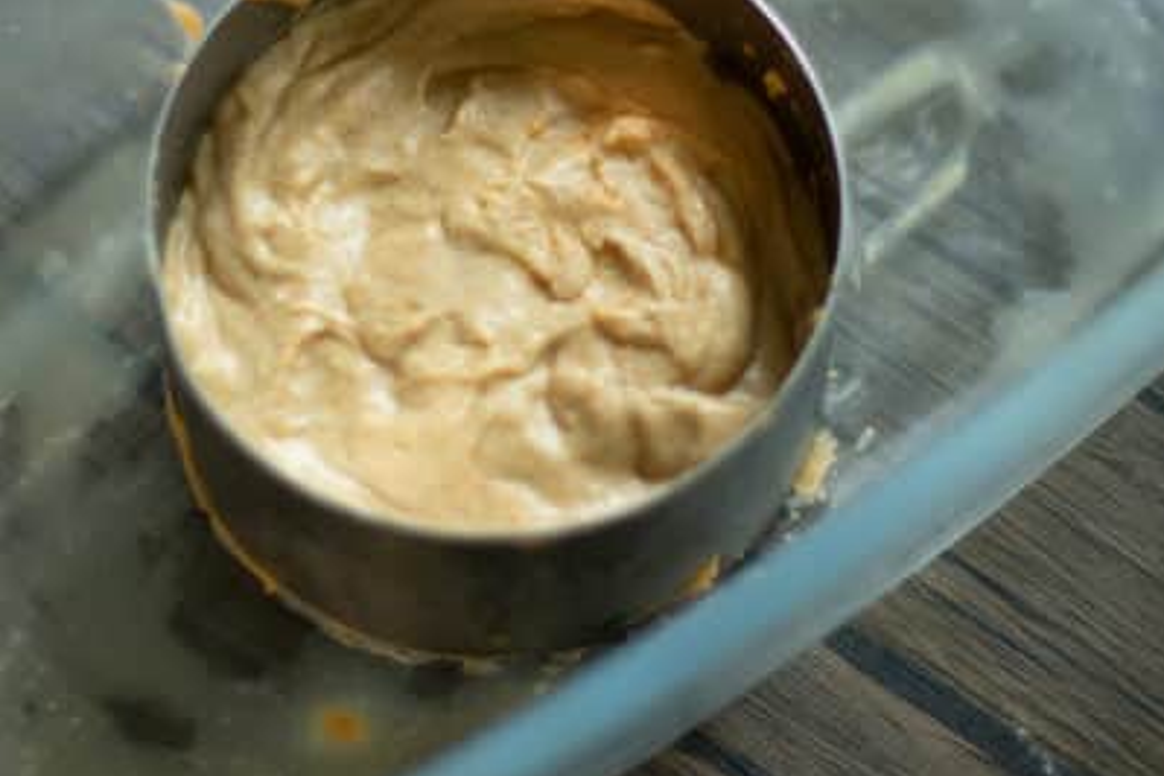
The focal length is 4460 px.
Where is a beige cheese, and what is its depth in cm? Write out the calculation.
Pixel: (491, 249)
Edge pixels: (164, 261), (821, 243)
Size in the image = sqrt((821 - 164)**2 + (261 - 243)**2) = 657 px
True size ~ 7.9 cm
Distance = focal length * true size / size in the image = 4460 * 7.9 / 657 = 53.6 cm
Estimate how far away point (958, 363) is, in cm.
54.6
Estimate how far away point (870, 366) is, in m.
0.55
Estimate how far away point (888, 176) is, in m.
0.56
